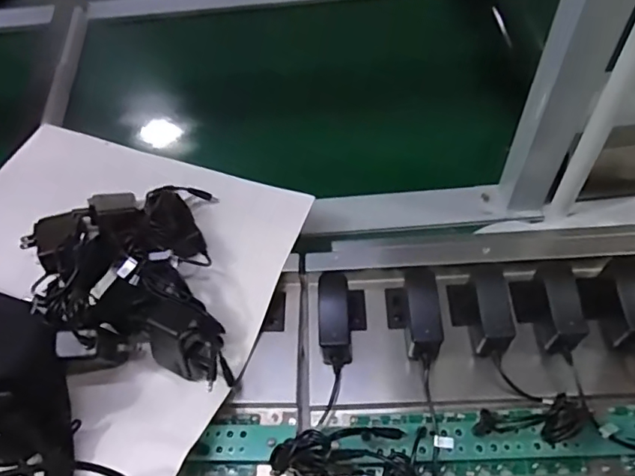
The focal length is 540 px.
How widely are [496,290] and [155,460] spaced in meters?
0.318

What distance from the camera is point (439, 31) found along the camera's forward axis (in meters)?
0.858

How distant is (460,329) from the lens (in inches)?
19.95

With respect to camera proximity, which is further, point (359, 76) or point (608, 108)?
point (359, 76)

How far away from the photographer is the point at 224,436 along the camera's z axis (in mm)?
472

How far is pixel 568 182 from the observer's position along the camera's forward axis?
1.784 feet

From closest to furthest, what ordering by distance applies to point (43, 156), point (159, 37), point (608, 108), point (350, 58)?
1. point (608, 108)
2. point (43, 156)
3. point (159, 37)
4. point (350, 58)

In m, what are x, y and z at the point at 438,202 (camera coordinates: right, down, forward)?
(0.142, -0.042, 0.627)

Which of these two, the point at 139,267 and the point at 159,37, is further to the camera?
the point at 159,37

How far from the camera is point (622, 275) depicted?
478 millimetres

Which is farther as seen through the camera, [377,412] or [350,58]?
[350,58]

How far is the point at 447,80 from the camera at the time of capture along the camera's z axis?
2.947 feet

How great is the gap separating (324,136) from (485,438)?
1.938 feet

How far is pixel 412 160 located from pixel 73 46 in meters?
0.588

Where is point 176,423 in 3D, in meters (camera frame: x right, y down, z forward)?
(-0.119, 0.156, 0.452)

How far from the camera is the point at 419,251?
0.545 meters

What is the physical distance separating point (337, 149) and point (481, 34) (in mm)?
296

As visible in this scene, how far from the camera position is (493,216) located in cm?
61.4

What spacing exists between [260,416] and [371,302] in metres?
0.149

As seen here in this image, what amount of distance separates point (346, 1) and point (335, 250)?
0.467 meters

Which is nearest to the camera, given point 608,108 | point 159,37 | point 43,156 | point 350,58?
point 608,108

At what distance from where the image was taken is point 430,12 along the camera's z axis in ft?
2.758

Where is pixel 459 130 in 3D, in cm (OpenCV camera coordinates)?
(24.8, -18.8, 93.5)
